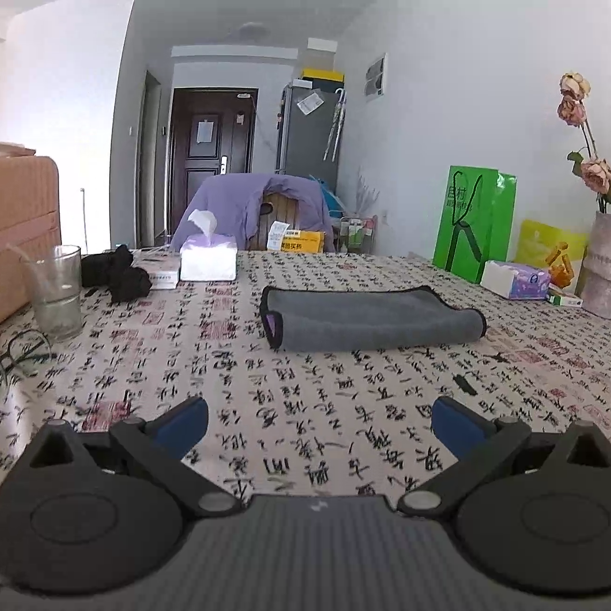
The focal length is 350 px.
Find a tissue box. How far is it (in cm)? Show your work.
Pixel: (206, 262)
Endpoints: (208, 242), (208, 281)
Span in the image = 281 − 242 = 39 px
True span ≈ 6.9 cm
Distance from the camera = focal length × true span ÷ span in the image = 350 × 6.9 ÷ 39 = 61.9 cm
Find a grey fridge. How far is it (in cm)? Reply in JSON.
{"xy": [302, 134], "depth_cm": 301.1}
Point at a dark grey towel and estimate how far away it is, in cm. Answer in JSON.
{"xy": [300, 321], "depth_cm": 39.8}
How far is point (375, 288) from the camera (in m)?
0.653
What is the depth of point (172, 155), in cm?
429.9
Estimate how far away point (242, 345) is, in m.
0.402
